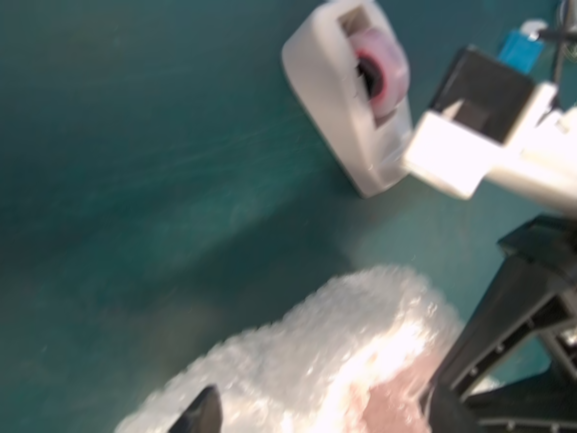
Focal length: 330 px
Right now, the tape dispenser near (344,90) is 14.2cm from the gripper tips.
